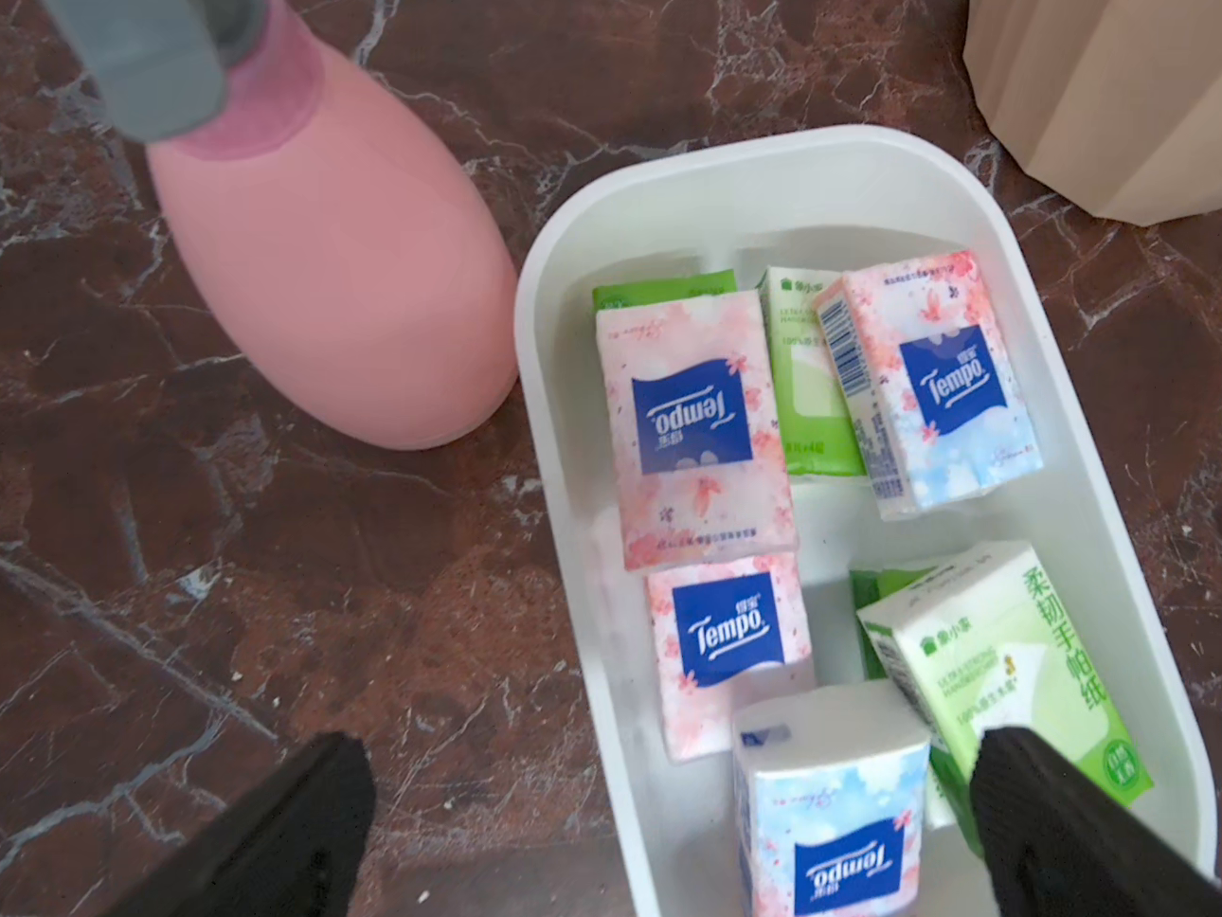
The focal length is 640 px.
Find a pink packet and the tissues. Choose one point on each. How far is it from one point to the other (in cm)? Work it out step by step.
Pink packet: at (832, 820), depth ≈ 17.7 cm
Tissues: at (695, 427), depth ≈ 19.0 cm
Gap in the image plane ≈ 10.8 cm
Depth gap = 19.0 - 17.7 = 1.3 cm
Distance = √(gap in the image plane² + depth gap²) = √(10.8² + 1.3²) = 10.9 cm
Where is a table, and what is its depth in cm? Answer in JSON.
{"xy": [58, 529], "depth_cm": 21.7}
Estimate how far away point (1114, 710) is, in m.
0.19
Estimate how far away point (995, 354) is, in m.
0.21
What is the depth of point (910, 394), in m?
0.20
